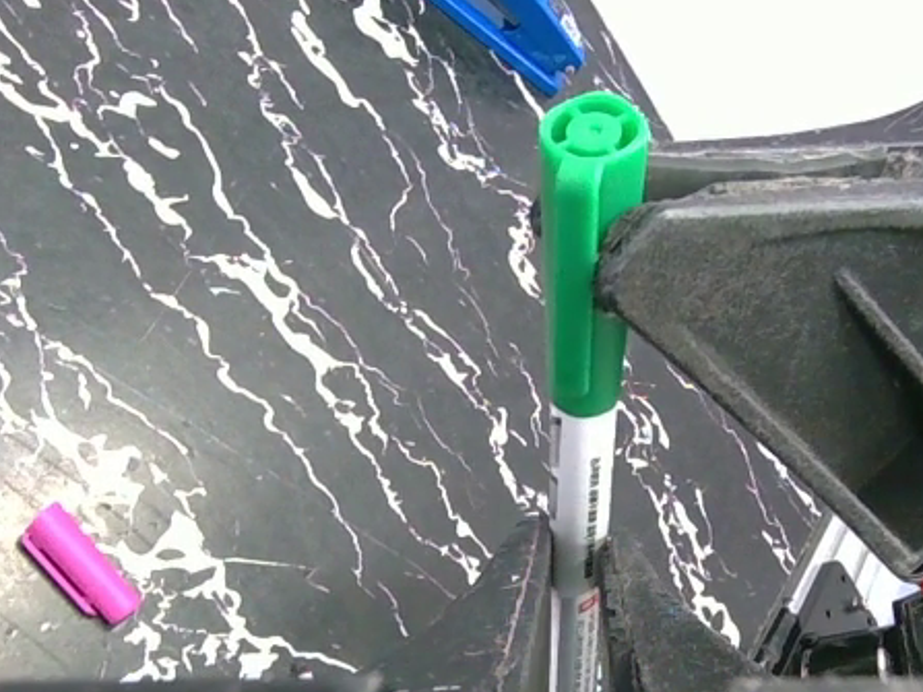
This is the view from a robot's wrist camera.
**I'm curious how long the purple cap seen at 54,540 is. Tell me briefly.**
4.0 cm.

**Farther one, the purple cap seen at 54,540 or the green cap seen at 595,133? Tell me briefly.**
It would be the purple cap.

**Find the true width of the purple cap seen at 54,540. Tell me briefly.**
1.6 cm or so.

**How far is the green cap seen at 595,133 from the purple cap seen at 54,540? Tell me briefly.**
approx 23.3 cm

